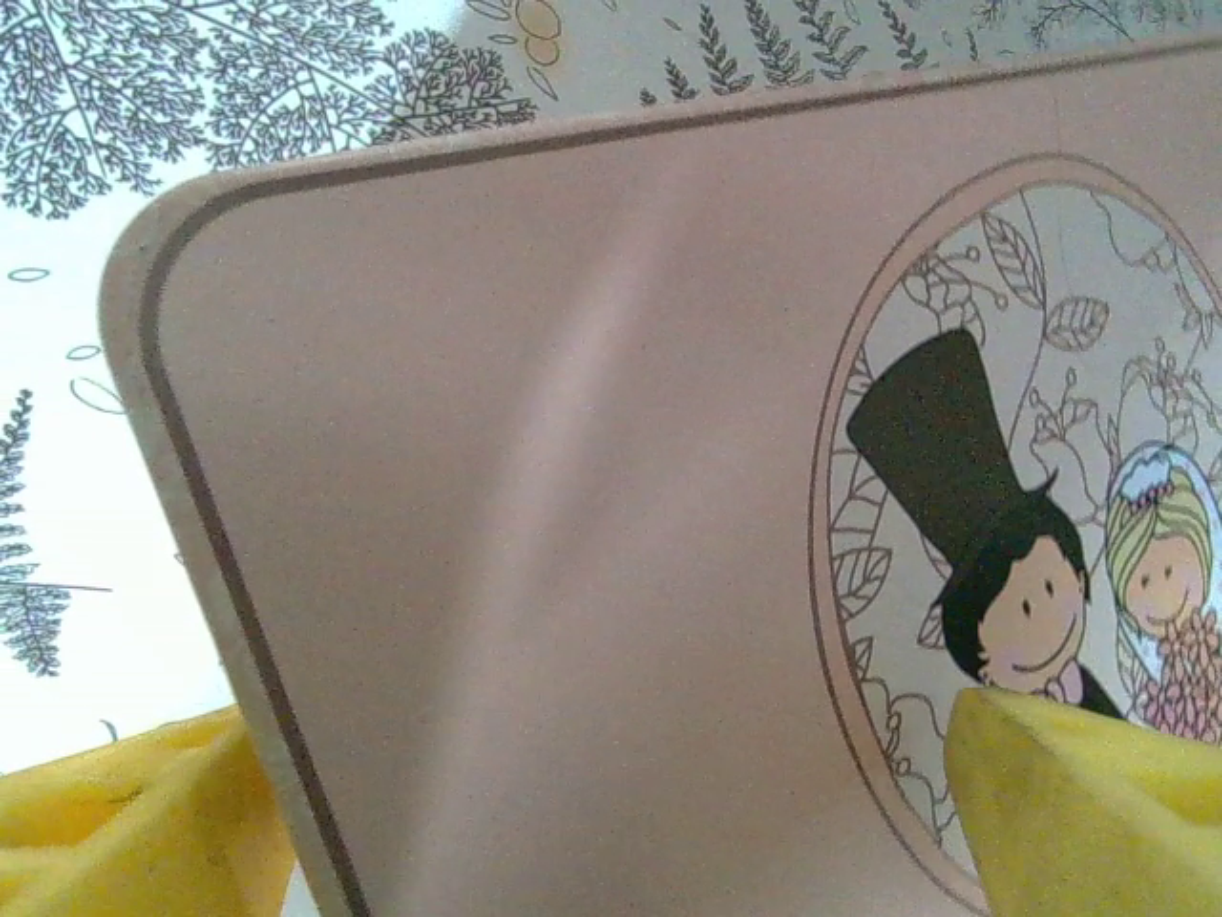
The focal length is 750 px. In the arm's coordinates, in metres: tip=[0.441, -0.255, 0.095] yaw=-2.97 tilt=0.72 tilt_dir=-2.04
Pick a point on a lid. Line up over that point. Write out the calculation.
Lid: at (573, 574)
Going straight down, the gripper lands at: (631, 731)
Error right in the image ~ -0.013 m
Error up in the image ~ 0.020 m
Image right, in the arm's axes = (cos(yaw), sin(yaw)) = (cos(-2.97), sin(-2.97)) = (-0.985, -0.171)
Image up, in the arm's axes = (-sin(yaw), cos(yaw)) = (0.171, -0.985)
Move = error right * image right + error up * image up = -0.013 * (-0.985, -0.171) + 0.020 * (0.171, -0.985) = (0.016, -0.017) m
New position = tip + move = (0.441, -0.255) + (0.016, -0.017) = (0.457, -0.272) m
Length of the move = sqrt(0.016**2 + (-0.017)**2) = 0.023 m
Lined up already (within 0.02 m)? 0.023 >= 0.02, so no
